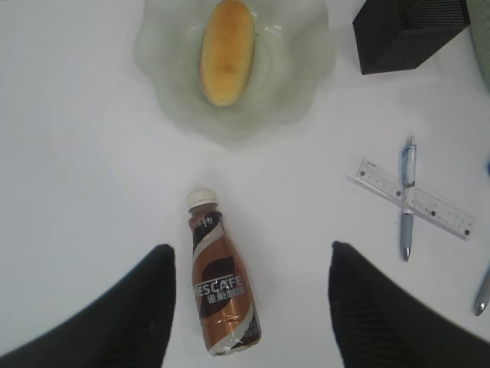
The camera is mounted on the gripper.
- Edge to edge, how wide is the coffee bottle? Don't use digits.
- fifty-five millimetres
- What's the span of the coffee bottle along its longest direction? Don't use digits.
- one hundred sixty-five millimetres
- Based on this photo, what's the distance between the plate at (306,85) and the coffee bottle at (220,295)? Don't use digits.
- two hundred fifty millimetres
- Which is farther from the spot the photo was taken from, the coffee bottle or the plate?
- the plate
